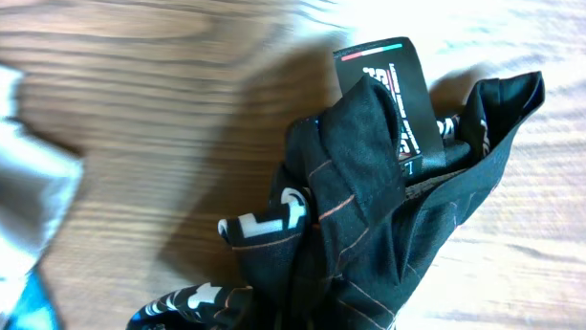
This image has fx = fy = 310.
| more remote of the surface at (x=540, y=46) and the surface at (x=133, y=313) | the surface at (x=133, y=313) |
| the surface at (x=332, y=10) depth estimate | 6 inches |
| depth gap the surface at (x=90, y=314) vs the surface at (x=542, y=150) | 2 inches |
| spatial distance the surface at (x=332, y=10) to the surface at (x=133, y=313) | 10 inches |
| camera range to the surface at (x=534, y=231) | 8 inches |
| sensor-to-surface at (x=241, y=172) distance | 8 inches |
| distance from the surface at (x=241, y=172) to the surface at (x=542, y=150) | 7 inches |
